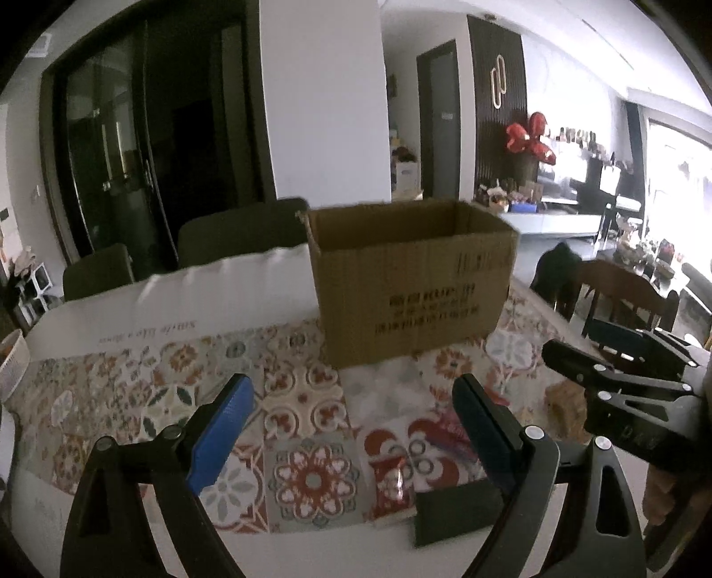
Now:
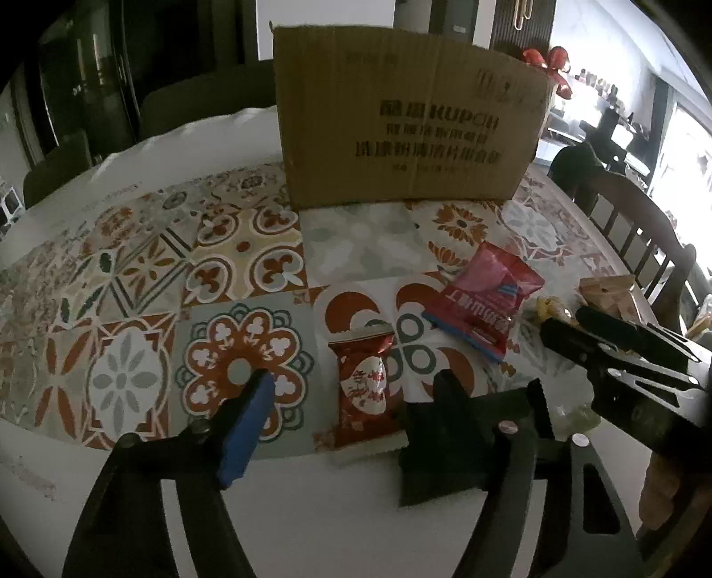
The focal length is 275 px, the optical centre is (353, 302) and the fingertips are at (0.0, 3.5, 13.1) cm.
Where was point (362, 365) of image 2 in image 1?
[388, 473]
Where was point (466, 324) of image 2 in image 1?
[453, 441]
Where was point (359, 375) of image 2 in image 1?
[387, 479]
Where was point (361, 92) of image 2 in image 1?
[376, 295]
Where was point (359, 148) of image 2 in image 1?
[377, 328]
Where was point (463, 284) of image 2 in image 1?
[452, 415]
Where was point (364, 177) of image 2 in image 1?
[382, 345]
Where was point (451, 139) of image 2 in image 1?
[441, 308]
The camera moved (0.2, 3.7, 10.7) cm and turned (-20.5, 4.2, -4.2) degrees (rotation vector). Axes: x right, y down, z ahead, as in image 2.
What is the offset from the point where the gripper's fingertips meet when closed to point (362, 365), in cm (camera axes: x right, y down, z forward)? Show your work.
Same point in image 1: (388, 473)
Lens distortion: too large to triangulate
Depth by eye: about 12.5 cm
Right of the camera = (x - centre x) * depth / focal length = (362 - 353) * 12.5 / 275 = 0.4 cm
Down from the camera = (y - centre y) * depth / focal length = (365 - 302) * 12.5 / 275 = 2.9 cm
From the fingertips = (right, down, depth) - fingertips = (0.4, 2.9, 12.5) - (0.0, 3.5, 13.1) = (0.4, -0.6, -0.6) cm
Between the fingers? yes
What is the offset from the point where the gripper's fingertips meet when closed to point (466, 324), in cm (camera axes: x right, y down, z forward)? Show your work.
Same point in image 1: (453, 441)
Lens distortion: too large to triangulate
Depth by eye: about 15.4 cm
Right of the camera: about 6.8 cm
Down from the camera: about 1.3 cm
From the fingertips = (right, down, depth) - fingertips = (6.8, 1.3, 15.4) - (0.0, 3.5, 13.1) = (6.8, -2.2, 2.3) cm
Between the fingers? no
